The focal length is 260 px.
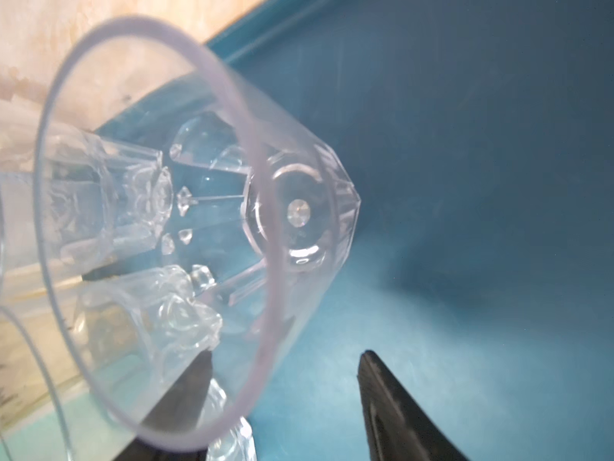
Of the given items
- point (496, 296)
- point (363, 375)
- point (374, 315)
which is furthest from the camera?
point (374, 315)

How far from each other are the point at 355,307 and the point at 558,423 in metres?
0.083

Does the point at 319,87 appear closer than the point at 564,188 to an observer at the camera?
No

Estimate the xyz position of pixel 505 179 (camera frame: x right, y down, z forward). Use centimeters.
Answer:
(7.5, -1.8, 10.3)

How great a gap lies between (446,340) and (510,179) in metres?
0.067

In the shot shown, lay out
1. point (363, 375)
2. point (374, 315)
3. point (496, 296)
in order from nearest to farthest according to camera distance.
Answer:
1. point (363, 375)
2. point (496, 296)
3. point (374, 315)

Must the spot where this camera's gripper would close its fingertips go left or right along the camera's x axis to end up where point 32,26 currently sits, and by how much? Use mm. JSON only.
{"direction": "left", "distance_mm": 276}

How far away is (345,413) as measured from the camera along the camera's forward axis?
147 mm

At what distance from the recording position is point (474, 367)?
4.62 inches

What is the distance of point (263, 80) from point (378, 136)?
0.070 meters

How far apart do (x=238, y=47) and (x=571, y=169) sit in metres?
0.157

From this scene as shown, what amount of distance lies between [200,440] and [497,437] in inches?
4.81

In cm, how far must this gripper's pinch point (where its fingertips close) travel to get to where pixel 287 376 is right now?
7.2

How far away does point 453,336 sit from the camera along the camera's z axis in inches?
4.68

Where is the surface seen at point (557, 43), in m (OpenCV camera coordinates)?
(0.084, -0.059, 0.092)

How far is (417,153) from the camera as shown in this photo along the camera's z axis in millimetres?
114

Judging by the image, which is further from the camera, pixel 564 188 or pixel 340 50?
pixel 340 50

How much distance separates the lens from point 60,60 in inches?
8.75

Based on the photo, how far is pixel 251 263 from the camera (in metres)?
0.153

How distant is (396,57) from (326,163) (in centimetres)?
5.0

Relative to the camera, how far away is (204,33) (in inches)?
5.90

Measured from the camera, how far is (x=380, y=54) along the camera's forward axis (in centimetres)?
11.4

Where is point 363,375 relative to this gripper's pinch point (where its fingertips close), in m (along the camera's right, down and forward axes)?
(0.026, -0.002, -0.006)

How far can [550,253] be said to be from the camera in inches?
4.00

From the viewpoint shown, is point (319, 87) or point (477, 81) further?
point (319, 87)

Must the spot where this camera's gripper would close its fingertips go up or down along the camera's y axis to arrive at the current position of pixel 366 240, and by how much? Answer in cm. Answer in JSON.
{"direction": "up", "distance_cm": 4.3}

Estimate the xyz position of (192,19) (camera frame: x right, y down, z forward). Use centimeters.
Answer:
(-7.3, -12.4, 15.3)
